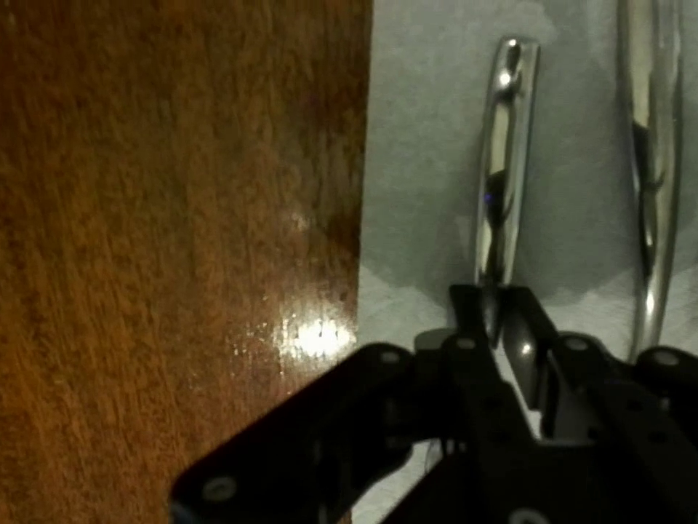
What is the Euclidean distance between the point at (499, 146) and the point at (155, 428)?
Options: 3 centimetres | 5 centimetres | 15 centimetres | 8 centimetres
15 centimetres
Assess if the point at (155, 428) is at a larger distance from the camera than the point at (509, 271).
Options: Yes | No
Yes
What is the distance between the camera and the point at (556, 136)?
Options: 16 centimetres | 7 centimetres
16 centimetres
Is the separation between the point at (455, 292) and the camera under 40 centimetres?
Options: Yes | No
Yes
What's the range from the camera to the point at (499, 146)?
Options: 25 centimetres | 16 centimetres
16 centimetres
